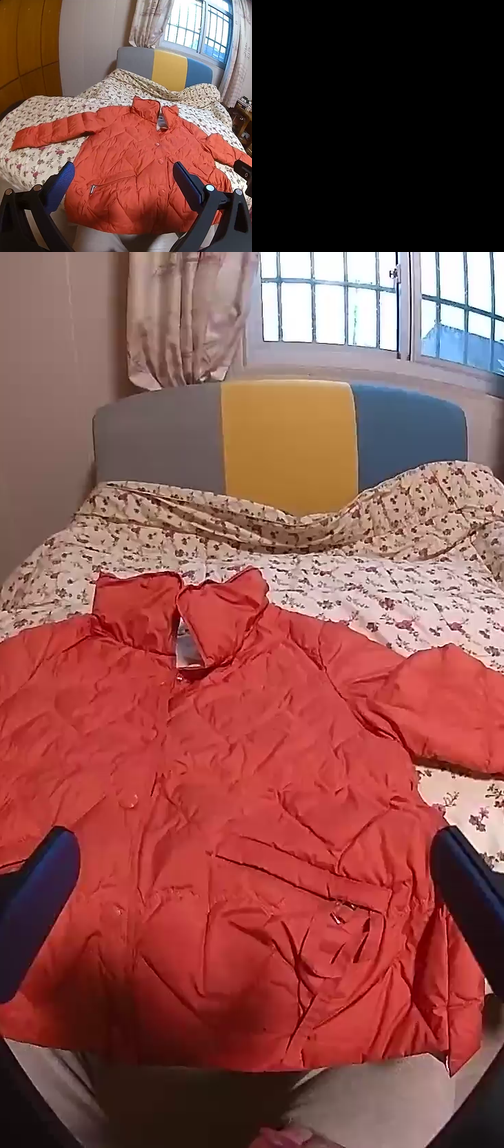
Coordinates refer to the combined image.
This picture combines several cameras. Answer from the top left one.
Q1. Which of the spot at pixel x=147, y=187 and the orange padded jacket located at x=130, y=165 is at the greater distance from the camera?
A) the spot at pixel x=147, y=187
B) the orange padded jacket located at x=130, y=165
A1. B)

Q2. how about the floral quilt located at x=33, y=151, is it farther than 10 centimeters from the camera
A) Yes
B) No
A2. A)

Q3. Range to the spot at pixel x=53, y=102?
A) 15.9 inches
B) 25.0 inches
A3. B)

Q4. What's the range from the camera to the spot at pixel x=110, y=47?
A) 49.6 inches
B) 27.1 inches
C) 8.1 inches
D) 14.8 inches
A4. A)

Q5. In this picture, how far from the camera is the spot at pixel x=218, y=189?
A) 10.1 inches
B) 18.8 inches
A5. A)

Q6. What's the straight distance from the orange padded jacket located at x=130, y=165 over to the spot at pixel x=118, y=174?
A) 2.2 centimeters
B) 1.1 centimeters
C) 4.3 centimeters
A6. C)

